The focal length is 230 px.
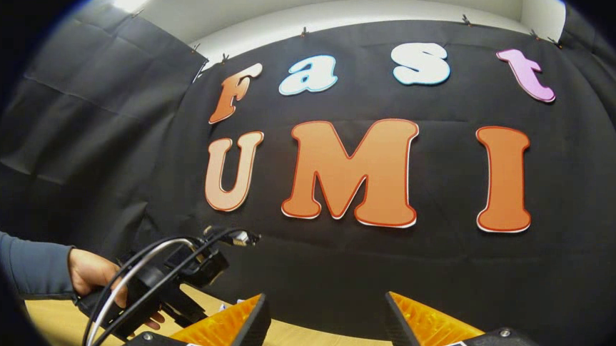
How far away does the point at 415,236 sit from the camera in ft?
1.455

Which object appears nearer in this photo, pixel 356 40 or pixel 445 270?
pixel 445 270

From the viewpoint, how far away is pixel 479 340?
48 mm

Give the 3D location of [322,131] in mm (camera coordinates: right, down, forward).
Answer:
(40, -131, 629)

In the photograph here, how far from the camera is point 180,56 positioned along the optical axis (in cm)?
100.5

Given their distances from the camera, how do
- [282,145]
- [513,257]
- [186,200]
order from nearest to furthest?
[513,257], [282,145], [186,200]

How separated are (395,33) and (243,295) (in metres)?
1.146

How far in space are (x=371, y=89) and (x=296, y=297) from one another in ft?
2.282

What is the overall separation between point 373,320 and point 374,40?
98.4cm

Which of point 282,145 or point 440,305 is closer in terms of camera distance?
point 440,305

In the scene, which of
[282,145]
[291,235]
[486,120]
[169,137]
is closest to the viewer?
[486,120]

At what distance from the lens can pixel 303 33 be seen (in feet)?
2.907

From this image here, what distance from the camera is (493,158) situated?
0.394 m

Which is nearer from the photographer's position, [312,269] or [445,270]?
[445,270]

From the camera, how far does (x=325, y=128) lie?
62.7cm

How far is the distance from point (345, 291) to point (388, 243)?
174 millimetres

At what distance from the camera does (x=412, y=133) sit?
50.6cm

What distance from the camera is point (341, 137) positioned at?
59.8 centimetres

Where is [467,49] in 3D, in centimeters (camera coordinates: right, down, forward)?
(48.6, -47.5, 48.7)

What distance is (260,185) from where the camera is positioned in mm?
696

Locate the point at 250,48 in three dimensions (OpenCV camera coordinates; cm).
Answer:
(-32.7, -80.0, 107.2)

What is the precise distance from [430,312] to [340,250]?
0.445 m

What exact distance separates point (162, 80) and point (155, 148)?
0.426 m
